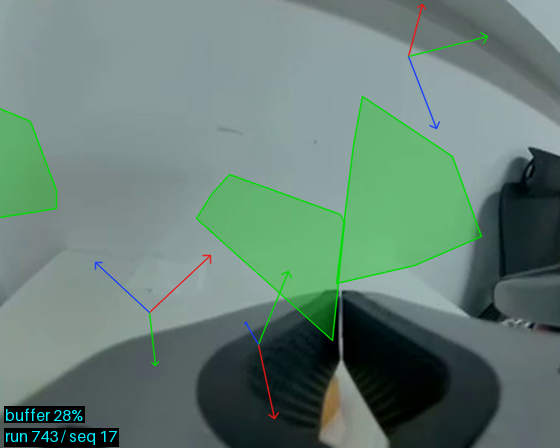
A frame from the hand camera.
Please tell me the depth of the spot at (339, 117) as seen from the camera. 18.7 inches.
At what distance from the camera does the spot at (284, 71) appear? 16.8 inches.
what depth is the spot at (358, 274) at 21.9 inches.
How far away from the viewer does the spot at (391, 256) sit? 24.8 inches.
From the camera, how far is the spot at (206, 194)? 19.4 inches.
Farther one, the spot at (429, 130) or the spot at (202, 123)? The spot at (429, 130).
